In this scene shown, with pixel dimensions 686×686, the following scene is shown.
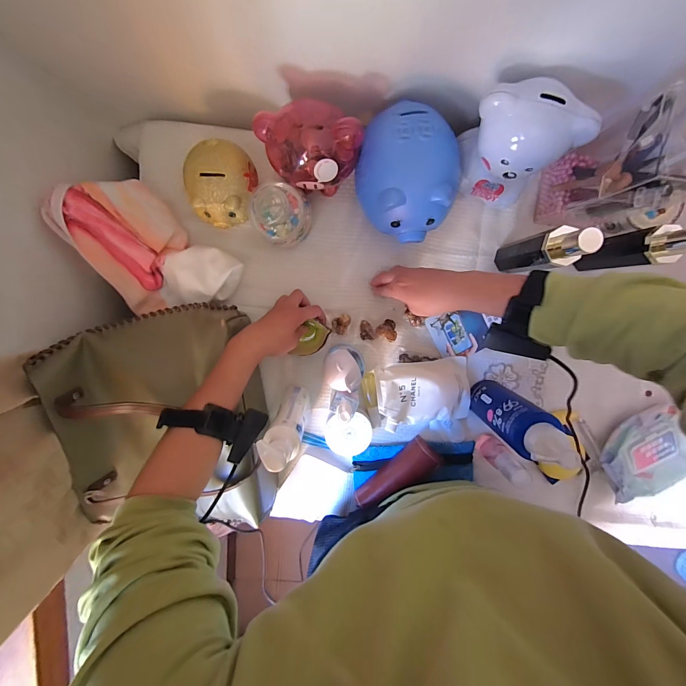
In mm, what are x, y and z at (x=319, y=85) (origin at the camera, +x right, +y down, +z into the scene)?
(-31, -329, 416)

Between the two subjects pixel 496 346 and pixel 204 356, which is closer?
pixel 496 346

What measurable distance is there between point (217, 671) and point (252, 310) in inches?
16.89

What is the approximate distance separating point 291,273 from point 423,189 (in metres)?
0.24

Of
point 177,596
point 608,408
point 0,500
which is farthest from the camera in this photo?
point 608,408

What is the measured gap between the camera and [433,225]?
44.6 cm

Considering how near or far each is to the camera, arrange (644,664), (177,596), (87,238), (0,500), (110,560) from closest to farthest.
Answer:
(644,664) → (177,596) → (110,560) → (0,500) → (87,238)

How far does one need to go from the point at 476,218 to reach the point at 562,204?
114 mm

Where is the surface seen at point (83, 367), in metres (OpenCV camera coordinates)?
(-0.370, 0.035, 0.462)

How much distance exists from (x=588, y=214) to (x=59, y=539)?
0.89 m

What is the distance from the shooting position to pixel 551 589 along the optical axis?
20.3 cm

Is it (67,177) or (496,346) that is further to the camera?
(67,177)

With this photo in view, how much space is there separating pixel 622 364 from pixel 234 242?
0.51m

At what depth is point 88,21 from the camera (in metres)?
0.42

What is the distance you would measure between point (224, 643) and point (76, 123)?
2.155 feet

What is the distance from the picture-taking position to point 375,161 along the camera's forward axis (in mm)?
414

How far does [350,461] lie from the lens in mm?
569

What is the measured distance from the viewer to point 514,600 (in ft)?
0.68

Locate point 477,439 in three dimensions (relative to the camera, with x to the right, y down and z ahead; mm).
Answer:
(233, 166, 561)

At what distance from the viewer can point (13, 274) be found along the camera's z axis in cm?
40.6

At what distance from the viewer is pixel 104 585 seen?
10.58 inches

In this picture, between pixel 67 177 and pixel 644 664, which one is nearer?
pixel 644 664

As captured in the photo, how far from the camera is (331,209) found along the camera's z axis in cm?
50.9
